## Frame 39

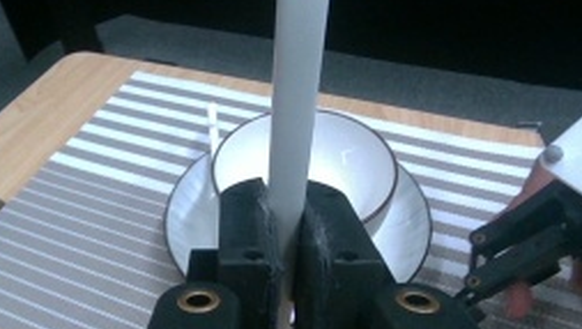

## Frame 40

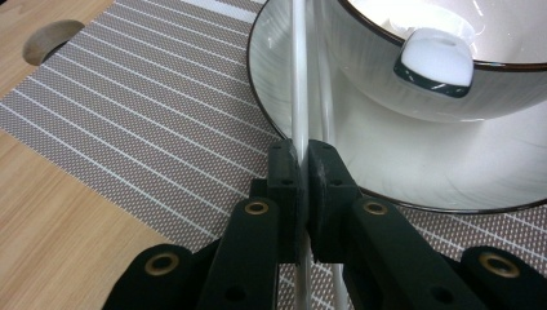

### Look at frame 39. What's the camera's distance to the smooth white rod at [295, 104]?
Approx. 8.1 cm.

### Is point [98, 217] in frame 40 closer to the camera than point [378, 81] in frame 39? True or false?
True.

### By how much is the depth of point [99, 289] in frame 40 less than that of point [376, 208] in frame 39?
18.7 cm.

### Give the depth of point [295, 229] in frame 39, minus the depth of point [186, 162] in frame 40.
-6.3 cm.

